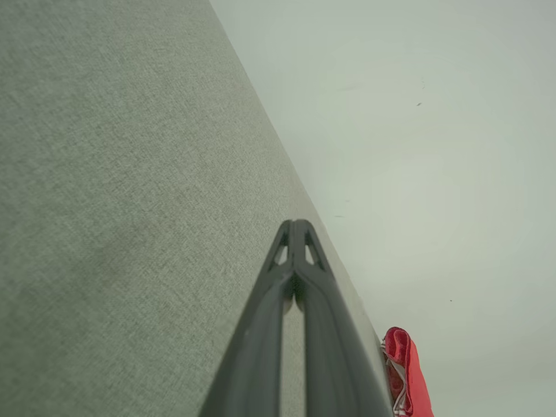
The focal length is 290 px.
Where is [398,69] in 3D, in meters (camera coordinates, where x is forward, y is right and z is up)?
(0.471, 0.208, 0.242)

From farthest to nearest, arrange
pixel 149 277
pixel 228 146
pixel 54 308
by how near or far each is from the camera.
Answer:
pixel 228 146 > pixel 149 277 > pixel 54 308

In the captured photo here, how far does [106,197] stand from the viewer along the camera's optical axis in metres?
0.13

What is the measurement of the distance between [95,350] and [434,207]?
1.998 ft

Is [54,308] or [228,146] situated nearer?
[54,308]

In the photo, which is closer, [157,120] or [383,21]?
[157,120]

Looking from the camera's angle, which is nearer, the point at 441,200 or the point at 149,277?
the point at 149,277

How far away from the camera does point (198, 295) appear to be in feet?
0.54

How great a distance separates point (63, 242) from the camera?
0.361ft

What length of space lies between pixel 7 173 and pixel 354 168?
1.721 feet

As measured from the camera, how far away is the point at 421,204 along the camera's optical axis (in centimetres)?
57.1

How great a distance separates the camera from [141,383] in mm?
119

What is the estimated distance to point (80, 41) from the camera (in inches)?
5.47

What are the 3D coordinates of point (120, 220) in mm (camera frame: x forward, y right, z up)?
(133, -73, -6)

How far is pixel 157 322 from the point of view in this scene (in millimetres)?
135

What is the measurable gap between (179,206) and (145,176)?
0.089 ft

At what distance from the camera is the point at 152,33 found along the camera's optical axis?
8.02 inches

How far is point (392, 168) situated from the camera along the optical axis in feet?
1.79

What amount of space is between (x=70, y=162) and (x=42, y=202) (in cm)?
2.1

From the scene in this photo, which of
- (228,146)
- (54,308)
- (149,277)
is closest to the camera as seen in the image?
(54,308)

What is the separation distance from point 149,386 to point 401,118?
530mm

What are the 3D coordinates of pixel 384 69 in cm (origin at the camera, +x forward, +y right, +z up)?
(47.5, 18.5, 24.2)
